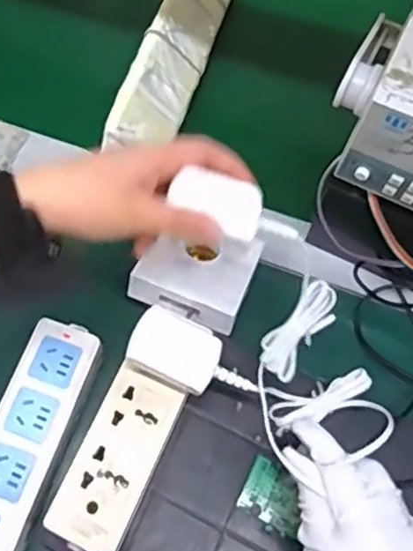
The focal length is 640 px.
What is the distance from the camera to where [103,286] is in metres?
0.51

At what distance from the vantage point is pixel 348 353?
1.736ft

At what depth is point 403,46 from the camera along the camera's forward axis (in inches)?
15.59

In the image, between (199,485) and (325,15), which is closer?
(199,485)

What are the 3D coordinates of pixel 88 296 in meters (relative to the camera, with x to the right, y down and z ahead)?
(-0.094, 0.015, 0.504)

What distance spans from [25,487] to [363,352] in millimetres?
279

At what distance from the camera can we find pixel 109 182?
0.38m

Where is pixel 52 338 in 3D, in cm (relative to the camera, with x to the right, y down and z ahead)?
(-12.1, 4.8, 49.8)

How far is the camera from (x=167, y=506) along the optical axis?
18.44 inches

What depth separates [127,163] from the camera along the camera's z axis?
37.8cm

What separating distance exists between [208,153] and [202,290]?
135mm

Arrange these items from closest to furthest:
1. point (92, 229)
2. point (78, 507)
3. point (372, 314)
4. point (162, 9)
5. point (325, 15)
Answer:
point (92, 229)
point (78, 507)
point (372, 314)
point (162, 9)
point (325, 15)

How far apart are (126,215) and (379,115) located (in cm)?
16.5

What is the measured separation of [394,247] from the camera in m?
0.46

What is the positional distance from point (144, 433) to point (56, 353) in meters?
0.10

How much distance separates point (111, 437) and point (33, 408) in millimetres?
69

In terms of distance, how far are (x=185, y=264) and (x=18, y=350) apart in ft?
0.48

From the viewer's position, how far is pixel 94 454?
1.470ft

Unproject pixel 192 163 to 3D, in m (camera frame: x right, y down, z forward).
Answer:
(-0.010, -0.072, 0.399)

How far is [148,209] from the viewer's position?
1.260 ft

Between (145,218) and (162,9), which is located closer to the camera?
(145,218)

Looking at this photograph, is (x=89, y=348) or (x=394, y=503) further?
(x=89, y=348)

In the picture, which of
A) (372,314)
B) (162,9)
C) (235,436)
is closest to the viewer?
(235,436)
